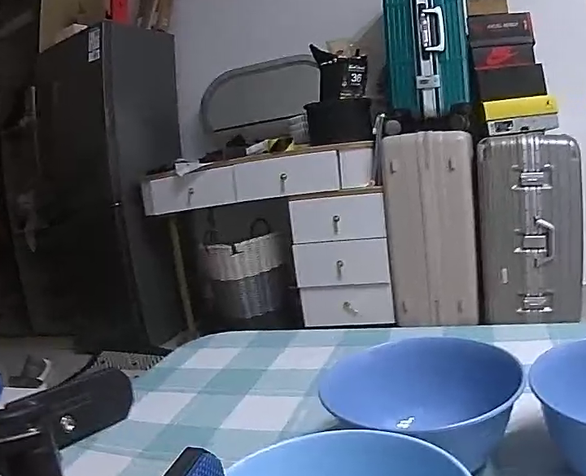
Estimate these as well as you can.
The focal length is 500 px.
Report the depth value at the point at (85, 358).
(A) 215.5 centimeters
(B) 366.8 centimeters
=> (A) 215.5 centimeters
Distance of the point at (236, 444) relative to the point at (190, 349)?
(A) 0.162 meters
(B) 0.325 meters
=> (B) 0.325 meters
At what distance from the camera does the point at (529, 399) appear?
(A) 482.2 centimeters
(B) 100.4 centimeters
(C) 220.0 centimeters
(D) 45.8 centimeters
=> (D) 45.8 centimeters
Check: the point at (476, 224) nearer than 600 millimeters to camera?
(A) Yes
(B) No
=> (B) No
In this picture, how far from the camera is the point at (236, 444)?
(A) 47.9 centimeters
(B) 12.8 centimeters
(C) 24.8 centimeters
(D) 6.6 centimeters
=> (A) 47.9 centimeters
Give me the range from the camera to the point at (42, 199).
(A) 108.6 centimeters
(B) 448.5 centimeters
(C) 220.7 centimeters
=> (C) 220.7 centimeters
